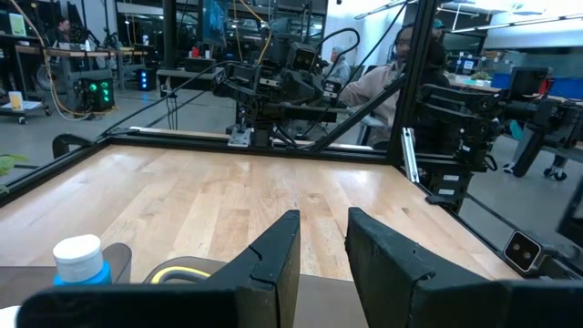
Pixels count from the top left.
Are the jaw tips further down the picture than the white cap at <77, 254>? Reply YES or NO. NO
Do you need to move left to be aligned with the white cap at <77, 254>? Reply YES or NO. YES
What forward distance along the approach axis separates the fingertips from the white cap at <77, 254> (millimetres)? 66 mm
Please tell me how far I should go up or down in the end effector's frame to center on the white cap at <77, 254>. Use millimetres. Down 66 mm
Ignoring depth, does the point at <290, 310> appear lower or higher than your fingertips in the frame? Lower
